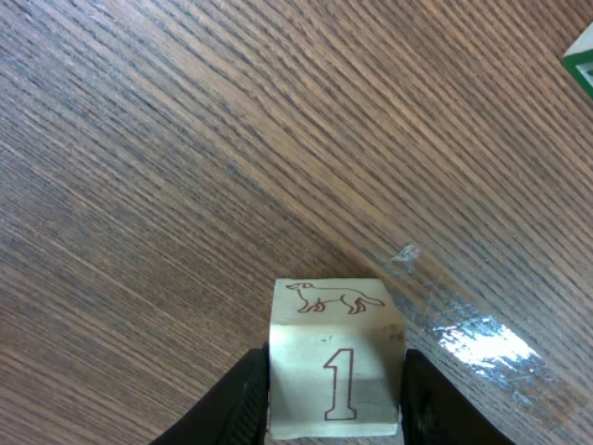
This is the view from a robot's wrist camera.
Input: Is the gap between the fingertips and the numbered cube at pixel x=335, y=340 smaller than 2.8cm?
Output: yes
